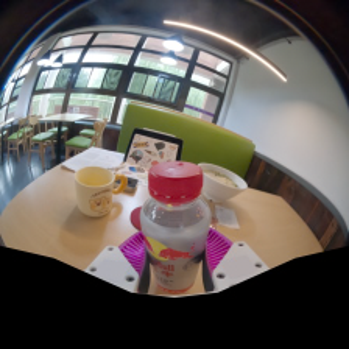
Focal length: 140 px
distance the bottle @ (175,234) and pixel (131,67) About 3.17 meters apart.
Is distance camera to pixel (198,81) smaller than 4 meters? Yes.
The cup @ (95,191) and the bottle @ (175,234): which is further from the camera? The cup sits farther back.
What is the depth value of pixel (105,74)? It's 2.00 meters away.
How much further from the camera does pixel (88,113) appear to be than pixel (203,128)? Roughly 1.22 meters.
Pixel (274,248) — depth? That's 0.28 meters.
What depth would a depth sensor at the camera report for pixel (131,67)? Looks like 2.08 meters.
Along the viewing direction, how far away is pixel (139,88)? Around 2.35 meters.
